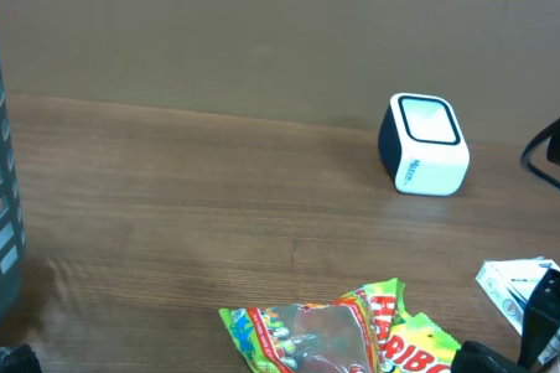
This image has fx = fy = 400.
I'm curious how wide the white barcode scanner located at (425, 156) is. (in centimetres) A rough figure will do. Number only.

11

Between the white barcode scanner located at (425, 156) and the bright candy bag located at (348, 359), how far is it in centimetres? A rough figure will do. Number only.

31

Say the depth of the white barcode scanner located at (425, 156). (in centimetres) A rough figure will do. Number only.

48

